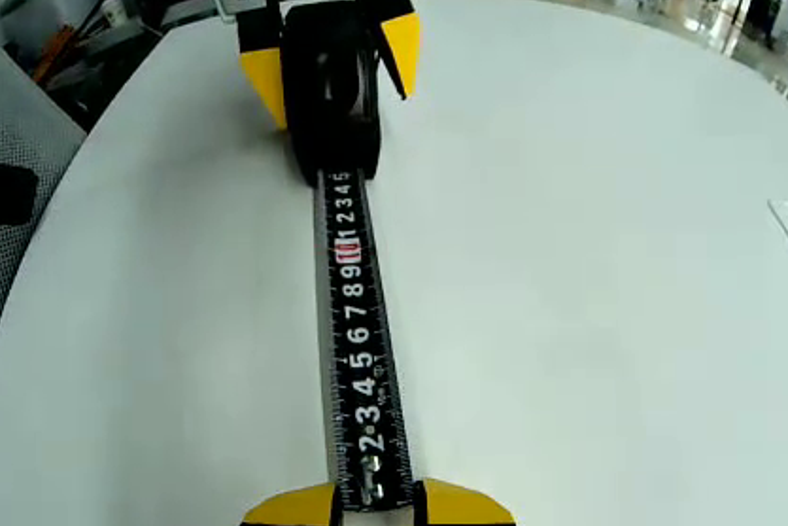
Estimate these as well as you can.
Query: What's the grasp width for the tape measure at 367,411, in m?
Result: 0.023
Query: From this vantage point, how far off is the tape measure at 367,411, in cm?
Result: 12.9
